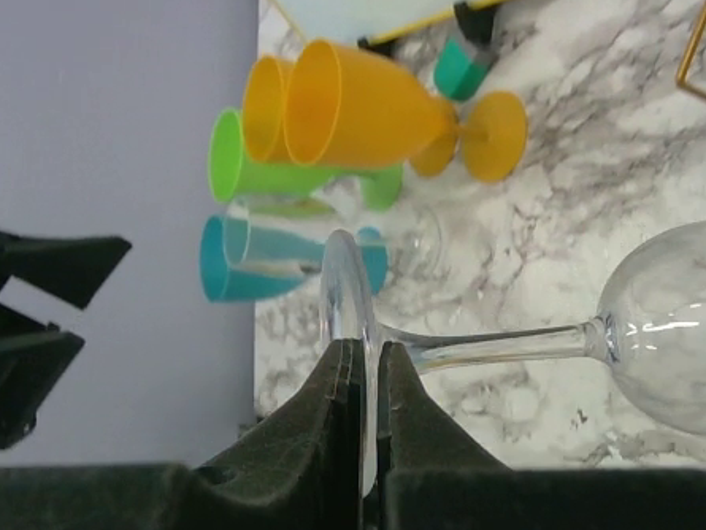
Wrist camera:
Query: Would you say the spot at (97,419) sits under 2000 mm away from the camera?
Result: yes
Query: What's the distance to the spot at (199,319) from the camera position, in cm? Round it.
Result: about 93 cm
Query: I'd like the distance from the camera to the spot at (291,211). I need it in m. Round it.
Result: about 0.49 m
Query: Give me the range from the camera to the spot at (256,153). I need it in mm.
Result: about 512 mm
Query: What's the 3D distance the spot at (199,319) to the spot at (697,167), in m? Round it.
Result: about 0.73 m
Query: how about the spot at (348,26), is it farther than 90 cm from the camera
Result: no
